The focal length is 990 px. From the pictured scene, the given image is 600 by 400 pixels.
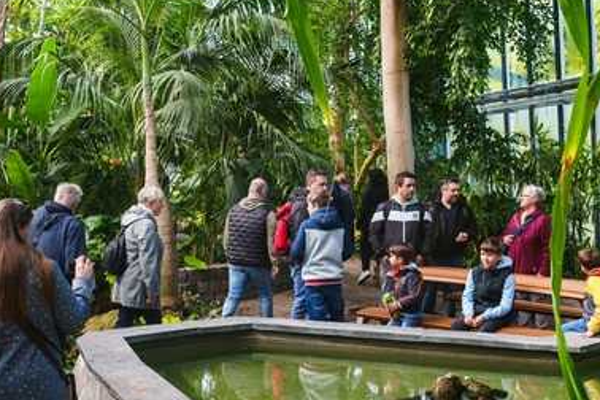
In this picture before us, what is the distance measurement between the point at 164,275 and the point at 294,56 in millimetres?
3174

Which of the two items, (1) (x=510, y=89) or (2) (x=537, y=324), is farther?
(1) (x=510, y=89)

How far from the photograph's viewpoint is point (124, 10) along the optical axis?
10.3 metres

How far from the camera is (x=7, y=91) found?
11.4 metres

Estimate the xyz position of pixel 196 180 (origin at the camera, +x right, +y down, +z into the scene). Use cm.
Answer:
(-122, -23, 1165)

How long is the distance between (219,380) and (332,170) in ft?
23.8

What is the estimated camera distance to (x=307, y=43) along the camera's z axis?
2.91ft

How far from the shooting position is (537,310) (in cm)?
713

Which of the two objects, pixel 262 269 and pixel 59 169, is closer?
pixel 262 269

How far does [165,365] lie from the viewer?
563 cm

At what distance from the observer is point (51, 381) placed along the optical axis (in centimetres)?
356

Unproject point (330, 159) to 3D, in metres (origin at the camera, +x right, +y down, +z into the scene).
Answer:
(0.39, -0.53, 13.06)

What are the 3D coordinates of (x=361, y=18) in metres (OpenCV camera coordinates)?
(0.79, -2.41, 13.39)

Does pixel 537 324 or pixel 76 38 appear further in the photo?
pixel 76 38

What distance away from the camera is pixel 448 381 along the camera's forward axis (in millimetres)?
4975

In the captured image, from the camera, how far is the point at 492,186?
12.3 metres

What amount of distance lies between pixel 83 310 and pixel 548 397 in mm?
2559

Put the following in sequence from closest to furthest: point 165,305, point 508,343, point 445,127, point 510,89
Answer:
point 508,343 → point 165,305 → point 445,127 → point 510,89

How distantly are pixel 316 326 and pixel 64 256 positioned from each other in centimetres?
161

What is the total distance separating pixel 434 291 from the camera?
329 inches

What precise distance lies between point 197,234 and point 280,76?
216cm

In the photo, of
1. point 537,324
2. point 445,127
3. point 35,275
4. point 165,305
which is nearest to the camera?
point 35,275

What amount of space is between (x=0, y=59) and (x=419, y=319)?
681 centimetres
